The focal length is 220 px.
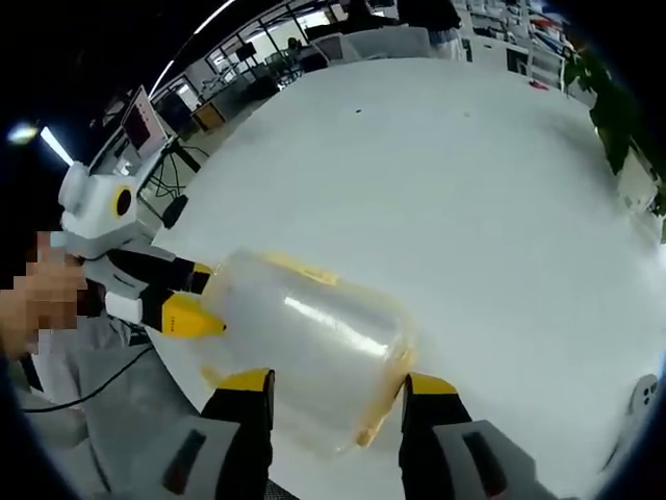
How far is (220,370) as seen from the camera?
21.6cm

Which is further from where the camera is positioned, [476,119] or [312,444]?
[476,119]

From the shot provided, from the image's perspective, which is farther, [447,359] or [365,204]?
[365,204]

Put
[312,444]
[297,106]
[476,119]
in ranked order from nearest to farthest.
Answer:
1. [312,444]
2. [476,119]
3. [297,106]

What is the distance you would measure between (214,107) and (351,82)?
14.550 ft

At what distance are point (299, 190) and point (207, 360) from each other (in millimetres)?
269

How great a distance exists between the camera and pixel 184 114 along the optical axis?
323.4 centimetres

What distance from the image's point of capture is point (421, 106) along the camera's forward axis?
1.047 ft

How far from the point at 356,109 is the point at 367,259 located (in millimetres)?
361

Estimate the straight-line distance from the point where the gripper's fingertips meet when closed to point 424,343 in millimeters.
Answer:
76

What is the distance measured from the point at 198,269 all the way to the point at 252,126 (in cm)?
57.5

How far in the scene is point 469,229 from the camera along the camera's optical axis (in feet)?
0.636

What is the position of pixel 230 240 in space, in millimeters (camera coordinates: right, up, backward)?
(-161, 41, -312)

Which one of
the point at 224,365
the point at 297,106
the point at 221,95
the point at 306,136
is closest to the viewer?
the point at 224,365

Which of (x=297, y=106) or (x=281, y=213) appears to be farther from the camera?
(x=297, y=106)

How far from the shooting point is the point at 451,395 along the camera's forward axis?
0.233 feet

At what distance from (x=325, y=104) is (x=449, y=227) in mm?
458

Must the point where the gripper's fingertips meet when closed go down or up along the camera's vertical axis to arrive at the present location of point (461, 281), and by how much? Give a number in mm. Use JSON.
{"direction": "up", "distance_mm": 42}

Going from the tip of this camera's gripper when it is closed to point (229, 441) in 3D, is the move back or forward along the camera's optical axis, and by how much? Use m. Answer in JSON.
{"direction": "back", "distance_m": 0.085}

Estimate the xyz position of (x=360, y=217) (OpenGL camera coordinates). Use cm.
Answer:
(3.0, 5.7, -24.6)

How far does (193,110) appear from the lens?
3.322m

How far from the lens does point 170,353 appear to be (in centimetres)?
26.2

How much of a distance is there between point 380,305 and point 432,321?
0.050 meters

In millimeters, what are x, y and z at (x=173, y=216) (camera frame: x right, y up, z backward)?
(-410, 129, -438)

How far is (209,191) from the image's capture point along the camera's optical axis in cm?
43.0

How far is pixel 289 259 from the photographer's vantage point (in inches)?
9.95

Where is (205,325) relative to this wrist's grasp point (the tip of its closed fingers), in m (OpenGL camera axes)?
(-0.100, 0.015, -0.001)
